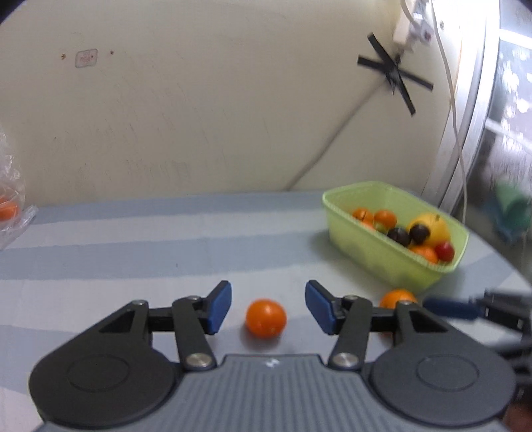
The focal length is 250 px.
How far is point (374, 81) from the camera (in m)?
0.361
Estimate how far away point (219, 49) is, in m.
0.262
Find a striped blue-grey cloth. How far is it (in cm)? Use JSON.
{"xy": [83, 260], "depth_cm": 20.0}
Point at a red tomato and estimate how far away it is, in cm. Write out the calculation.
Pixel: (266, 315)
Opposite edges: (245, 318), (286, 318)
Size in the image = 286 - 245 = 41 px
Real size ~ 2.9 cm
Depth = focal length * real size / size in the image = 250 * 2.9 / 41 = 17.7 cm
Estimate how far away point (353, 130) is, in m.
0.408
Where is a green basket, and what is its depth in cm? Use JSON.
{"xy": [390, 261], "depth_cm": 22.0}
